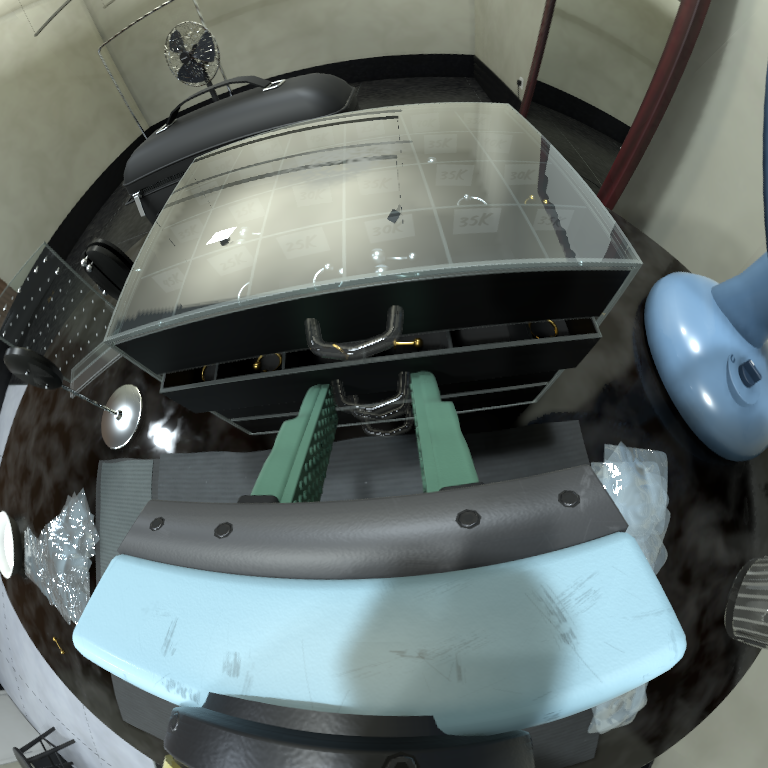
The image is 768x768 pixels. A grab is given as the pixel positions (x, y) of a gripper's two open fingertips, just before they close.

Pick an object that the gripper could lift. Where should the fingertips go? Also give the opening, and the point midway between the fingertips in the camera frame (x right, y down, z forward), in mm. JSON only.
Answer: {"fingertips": [[80, 410], [89, 385]], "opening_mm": 26, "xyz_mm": [-286, 13, 222]}

